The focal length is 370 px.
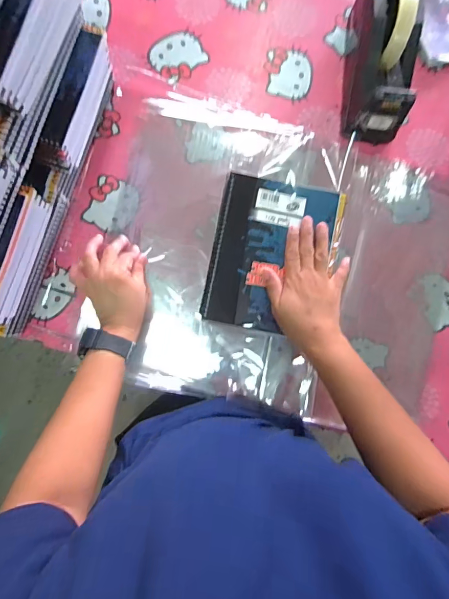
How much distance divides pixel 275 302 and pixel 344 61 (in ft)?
1.33

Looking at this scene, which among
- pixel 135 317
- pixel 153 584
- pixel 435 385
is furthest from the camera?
pixel 435 385

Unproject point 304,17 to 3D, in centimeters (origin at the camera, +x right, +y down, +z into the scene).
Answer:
(12.5, -43.8, 57.6)

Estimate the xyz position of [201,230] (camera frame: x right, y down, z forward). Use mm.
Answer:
(-34, -101, 542)

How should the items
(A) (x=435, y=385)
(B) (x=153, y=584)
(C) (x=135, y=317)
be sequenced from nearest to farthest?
(B) (x=153, y=584), (C) (x=135, y=317), (A) (x=435, y=385)

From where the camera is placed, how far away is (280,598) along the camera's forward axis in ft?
1.13

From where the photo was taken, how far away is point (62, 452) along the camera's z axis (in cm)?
36.5

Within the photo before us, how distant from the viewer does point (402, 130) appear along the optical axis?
564mm

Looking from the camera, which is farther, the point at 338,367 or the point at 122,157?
the point at 122,157

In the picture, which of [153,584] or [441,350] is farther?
[441,350]

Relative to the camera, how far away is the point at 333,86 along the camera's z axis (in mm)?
567

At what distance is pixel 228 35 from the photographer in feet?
1.86

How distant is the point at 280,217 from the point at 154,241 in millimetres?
185

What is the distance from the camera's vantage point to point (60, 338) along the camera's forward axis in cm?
51.4

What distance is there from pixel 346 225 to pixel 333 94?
0.674 ft

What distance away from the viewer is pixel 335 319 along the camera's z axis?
0.45 m

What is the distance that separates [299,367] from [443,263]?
0.27m

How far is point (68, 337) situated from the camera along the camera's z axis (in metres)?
0.52

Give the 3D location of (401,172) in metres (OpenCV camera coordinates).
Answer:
(0.266, -0.190, 0.556)

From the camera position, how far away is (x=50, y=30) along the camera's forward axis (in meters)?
0.36

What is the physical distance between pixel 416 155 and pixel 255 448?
0.48 meters

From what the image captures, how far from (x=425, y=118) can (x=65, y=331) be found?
62.3cm
